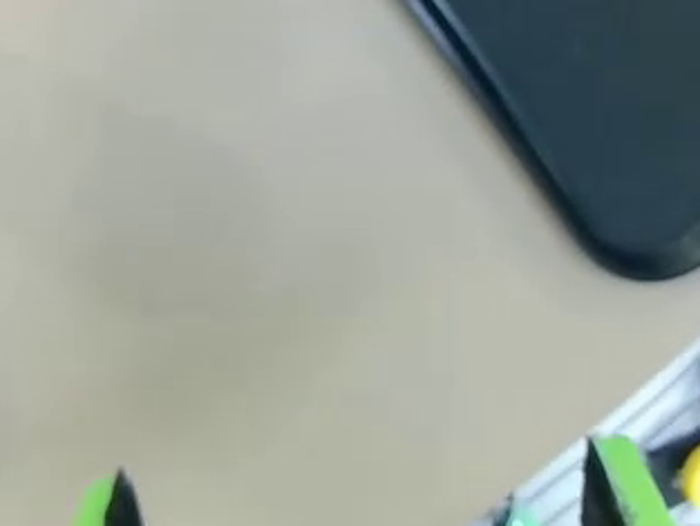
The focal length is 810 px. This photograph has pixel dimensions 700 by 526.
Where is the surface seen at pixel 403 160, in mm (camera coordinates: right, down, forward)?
(26, -49, 384)

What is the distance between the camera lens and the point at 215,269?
38.2 centimetres

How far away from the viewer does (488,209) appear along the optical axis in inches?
15.61

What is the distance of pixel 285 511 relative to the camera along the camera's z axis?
420mm

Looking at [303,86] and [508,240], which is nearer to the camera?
[303,86]

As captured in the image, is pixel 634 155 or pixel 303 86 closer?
pixel 303 86

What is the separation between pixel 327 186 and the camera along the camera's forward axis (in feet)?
1.250

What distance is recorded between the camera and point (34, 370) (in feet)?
1.248

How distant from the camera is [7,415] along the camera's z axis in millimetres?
384

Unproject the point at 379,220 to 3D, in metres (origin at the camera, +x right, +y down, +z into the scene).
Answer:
(0.014, -0.020, 0.389)

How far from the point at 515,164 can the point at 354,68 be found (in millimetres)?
93

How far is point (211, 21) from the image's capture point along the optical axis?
1.159ft

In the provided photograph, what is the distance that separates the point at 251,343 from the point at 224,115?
4.38 inches

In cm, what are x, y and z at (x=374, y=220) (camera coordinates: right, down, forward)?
(1.2, -2.0, 38.9)

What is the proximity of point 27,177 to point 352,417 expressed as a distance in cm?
19.9

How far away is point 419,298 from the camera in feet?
1.320

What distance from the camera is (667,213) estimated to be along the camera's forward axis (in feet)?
1.353

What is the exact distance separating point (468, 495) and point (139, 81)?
27.7cm

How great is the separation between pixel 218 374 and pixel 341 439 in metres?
0.073

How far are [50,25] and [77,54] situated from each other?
19mm
